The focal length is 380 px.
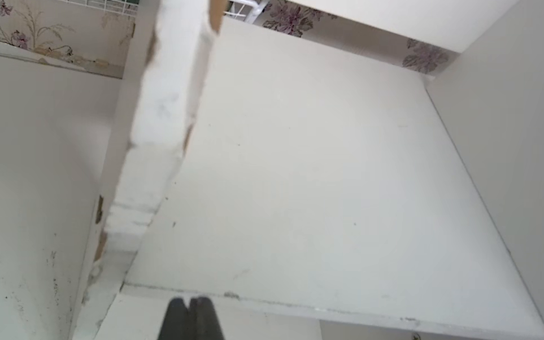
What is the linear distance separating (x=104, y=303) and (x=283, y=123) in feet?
0.356

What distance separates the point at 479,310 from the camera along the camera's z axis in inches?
7.48

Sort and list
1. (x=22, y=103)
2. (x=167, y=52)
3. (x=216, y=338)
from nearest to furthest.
(x=167, y=52) < (x=216, y=338) < (x=22, y=103)

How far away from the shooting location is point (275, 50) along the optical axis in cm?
21.9

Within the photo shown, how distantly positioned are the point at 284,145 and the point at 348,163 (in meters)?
0.034

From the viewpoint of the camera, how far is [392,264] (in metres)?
0.180

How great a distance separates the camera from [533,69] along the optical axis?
0.211m

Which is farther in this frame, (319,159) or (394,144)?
(394,144)

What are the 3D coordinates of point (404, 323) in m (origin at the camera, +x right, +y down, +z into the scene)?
(0.048, 0.053, 0.172)

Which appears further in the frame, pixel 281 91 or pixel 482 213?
pixel 482 213

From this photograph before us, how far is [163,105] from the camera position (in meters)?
0.062

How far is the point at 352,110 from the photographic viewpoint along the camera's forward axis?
0.221 meters

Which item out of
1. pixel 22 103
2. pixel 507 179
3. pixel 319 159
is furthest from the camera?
pixel 22 103

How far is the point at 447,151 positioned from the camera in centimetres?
23.9

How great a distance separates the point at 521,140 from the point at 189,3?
205mm

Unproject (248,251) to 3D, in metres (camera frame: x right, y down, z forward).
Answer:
(-0.010, 0.028, 0.151)

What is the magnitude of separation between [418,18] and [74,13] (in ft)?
1.305

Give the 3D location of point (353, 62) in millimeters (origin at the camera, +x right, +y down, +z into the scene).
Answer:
(50, -64, 248)

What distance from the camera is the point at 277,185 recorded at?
6.75 inches

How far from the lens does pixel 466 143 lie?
23.9 centimetres

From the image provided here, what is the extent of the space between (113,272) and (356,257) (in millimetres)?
100

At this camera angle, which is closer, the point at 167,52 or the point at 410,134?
the point at 167,52

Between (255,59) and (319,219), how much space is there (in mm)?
88
